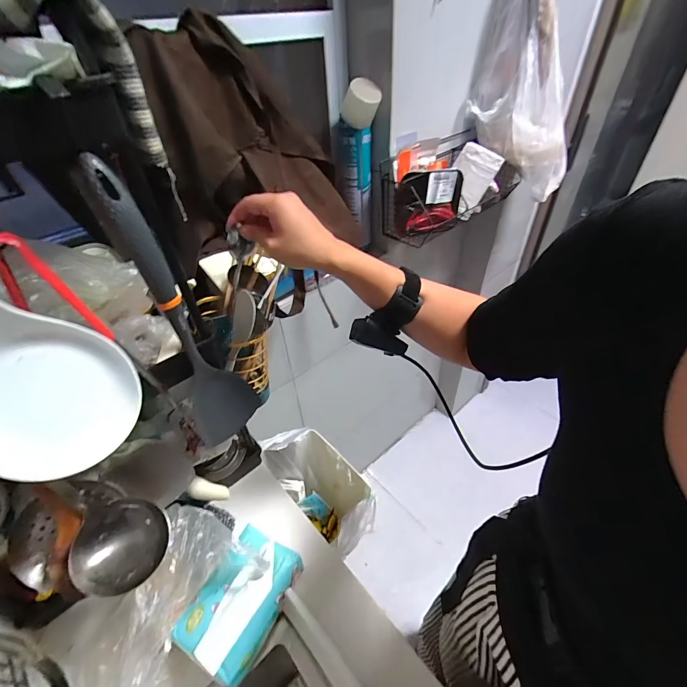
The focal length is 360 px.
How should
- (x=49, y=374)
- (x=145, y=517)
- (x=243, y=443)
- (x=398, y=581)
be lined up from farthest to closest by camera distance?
1. (x=398, y=581)
2. (x=243, y=443)
3. (x=145, y=517)
4. (x=49, y=374)

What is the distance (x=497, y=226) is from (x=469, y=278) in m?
0.194

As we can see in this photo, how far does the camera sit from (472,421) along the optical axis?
61.24 inches

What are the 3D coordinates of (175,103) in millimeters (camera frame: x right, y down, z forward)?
(-222, -317, 471)

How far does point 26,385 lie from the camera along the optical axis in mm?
307

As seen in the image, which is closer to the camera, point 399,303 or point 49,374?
point 49,374

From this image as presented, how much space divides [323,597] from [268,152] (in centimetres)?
70.8

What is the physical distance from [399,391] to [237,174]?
1127 millimetres

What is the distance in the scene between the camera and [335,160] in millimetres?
718

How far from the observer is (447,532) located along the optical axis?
1.236 metres

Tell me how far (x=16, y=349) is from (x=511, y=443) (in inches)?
64.87

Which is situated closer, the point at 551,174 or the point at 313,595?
the point at 313,595

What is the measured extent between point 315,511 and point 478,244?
89.4 cm

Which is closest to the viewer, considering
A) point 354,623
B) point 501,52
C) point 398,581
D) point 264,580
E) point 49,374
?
point 49,374

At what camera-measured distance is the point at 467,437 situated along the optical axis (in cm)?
155.7

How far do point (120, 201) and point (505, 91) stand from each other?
0.791 m

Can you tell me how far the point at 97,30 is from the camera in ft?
0.860

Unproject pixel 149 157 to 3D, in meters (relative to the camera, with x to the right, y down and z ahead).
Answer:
(-0.177, -0.169, 0.324)

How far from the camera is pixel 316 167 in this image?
702 mm

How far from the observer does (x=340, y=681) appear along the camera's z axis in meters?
0.438

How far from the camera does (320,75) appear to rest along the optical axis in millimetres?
733

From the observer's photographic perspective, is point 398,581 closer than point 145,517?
No

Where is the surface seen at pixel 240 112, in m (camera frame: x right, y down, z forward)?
(-0.158, -0.353, 0.545)
